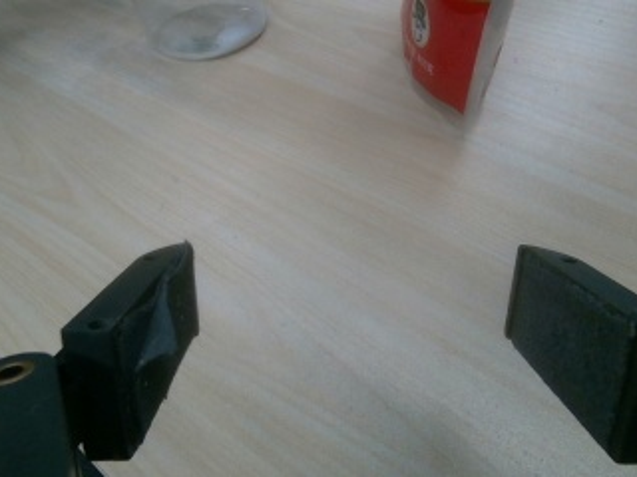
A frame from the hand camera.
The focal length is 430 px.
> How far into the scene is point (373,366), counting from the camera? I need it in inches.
Approx. 5.8 inches
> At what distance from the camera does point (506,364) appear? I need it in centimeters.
Approx. 14.3 centimeters
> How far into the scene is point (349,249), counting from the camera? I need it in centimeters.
Approx. 17.7 centimeters
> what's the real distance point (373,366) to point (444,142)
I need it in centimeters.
Approx. 11.8 centimeters
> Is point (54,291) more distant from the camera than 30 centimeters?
No
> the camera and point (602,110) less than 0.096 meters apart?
No
